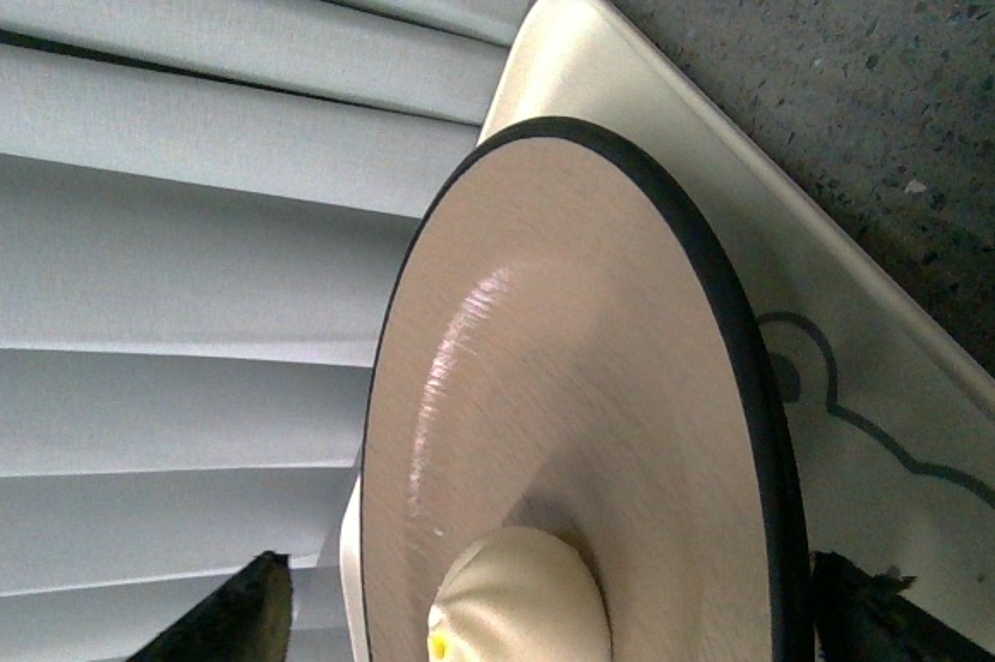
Q: Pushing the cream-white tray at pixel (891, 414) rightward: does that bring it nearer the image centre?
A: No
Q: If this photo were printed as a transparency, would the cream-white tray at pixel (891, 414) appear on the left or right when viewed face-down?
A: Left
